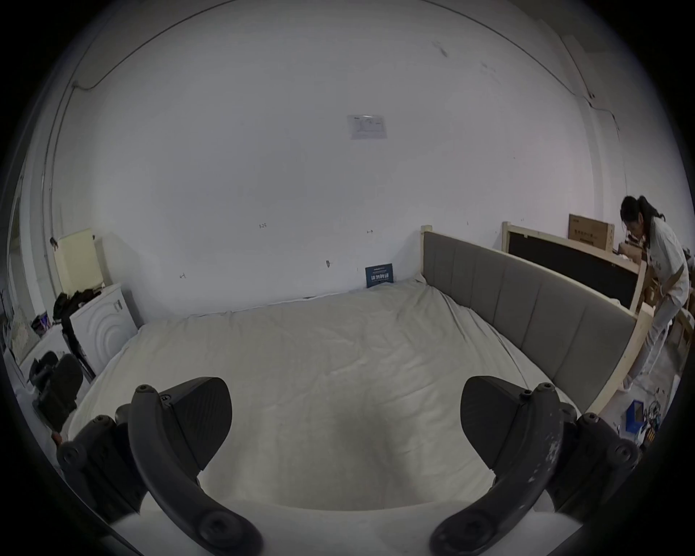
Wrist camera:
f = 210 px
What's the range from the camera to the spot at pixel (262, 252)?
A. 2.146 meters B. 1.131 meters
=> B
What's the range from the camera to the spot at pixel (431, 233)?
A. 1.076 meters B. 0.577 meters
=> A
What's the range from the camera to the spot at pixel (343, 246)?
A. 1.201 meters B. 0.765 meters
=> A
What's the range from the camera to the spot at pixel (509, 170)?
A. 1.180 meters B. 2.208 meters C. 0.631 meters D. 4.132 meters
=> A
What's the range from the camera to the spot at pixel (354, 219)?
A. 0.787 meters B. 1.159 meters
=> B
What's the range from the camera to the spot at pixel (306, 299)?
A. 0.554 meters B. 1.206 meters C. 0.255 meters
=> B
